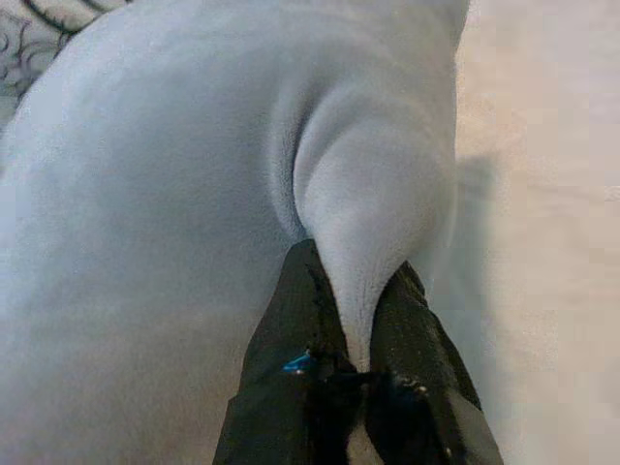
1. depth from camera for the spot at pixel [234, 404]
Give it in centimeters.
6.2
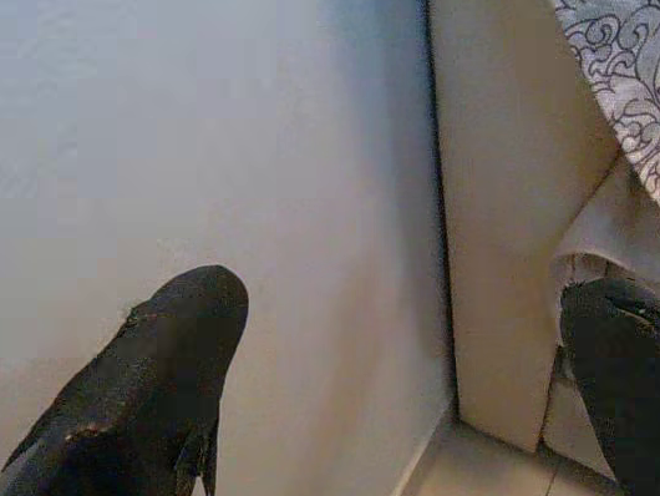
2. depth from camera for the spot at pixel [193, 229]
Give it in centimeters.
26.5
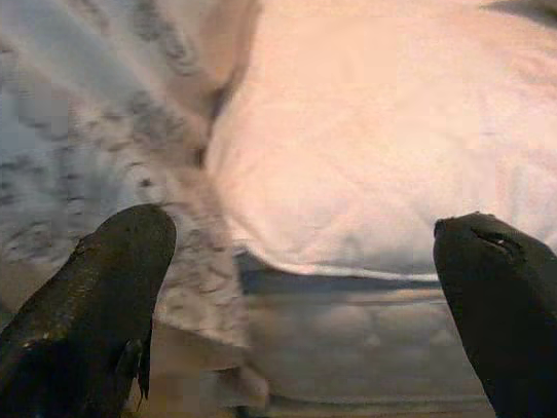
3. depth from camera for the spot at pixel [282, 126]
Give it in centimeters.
47.8
